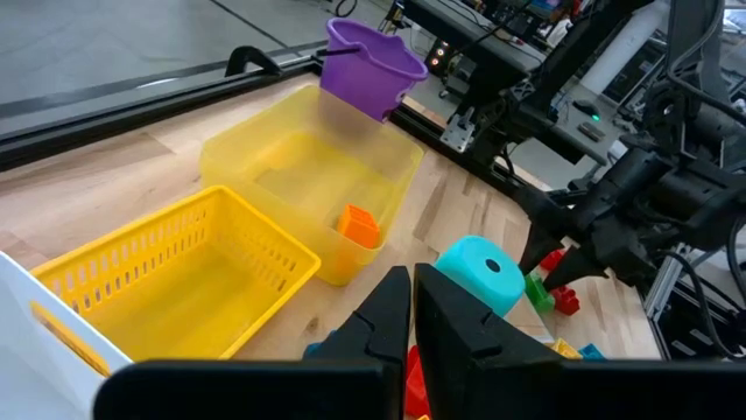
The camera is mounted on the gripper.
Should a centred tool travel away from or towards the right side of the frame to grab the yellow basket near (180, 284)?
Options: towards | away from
away from
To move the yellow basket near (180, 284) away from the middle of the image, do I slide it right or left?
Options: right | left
left
